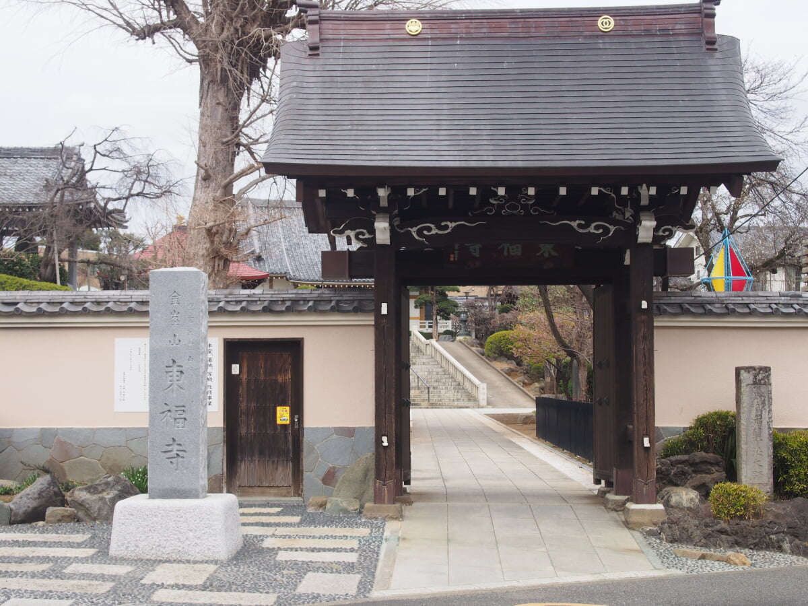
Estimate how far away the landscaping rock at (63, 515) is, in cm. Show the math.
Endpoints: (45, 515), (77, 514)
Real size ≈ 37.8 cm
Size in the image = √((77 − 45)² + (515 − 514)²) = 32 px
Focal length ≈ 730 px
Depth = focal length × real size ÷ size in the image = 730 × 37.8 ÷ 32 = 862.3 cm
